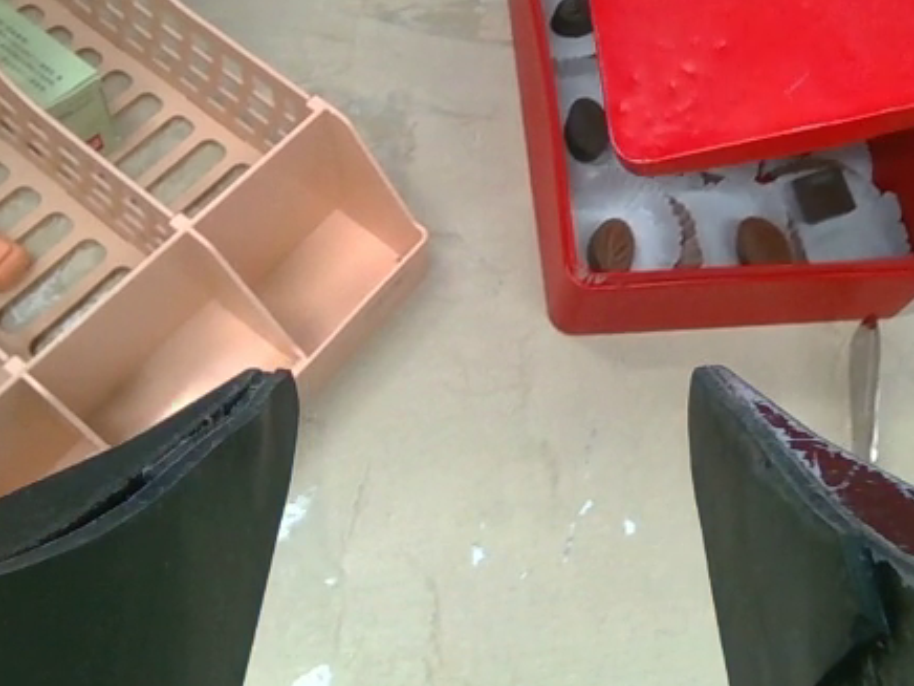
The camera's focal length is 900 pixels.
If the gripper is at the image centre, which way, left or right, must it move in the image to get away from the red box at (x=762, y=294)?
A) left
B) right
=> A)
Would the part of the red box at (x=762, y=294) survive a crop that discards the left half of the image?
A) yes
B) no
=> A)
